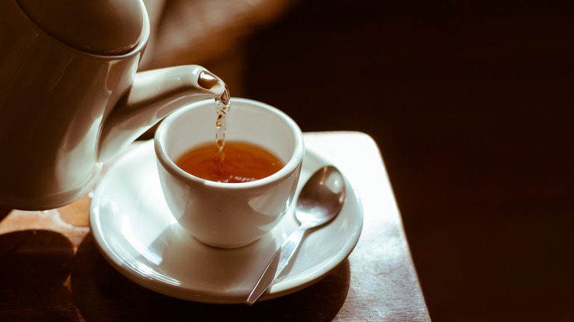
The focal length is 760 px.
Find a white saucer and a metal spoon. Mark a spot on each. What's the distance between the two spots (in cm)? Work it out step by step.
White saucer: at (193, 262), depth ≈ 41.0 cm
Metal spoon: at (310, 217), depth ≈ 44.5 cm
Offset across the image ≈ 6.7 cm
Depth offset = 44.5 − 41.0 = 3.5 cm
Distance = √(offset across the image² + depth offset²) = √(6.7² + 3.5²) = 7.6 cm
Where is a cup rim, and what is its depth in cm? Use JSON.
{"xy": [229, 185], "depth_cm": 38.7}
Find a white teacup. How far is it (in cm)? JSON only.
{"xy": [224, 198], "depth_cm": 38.8}
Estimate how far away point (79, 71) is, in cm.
36.3
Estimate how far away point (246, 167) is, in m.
0.46
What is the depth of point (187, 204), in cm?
40.1
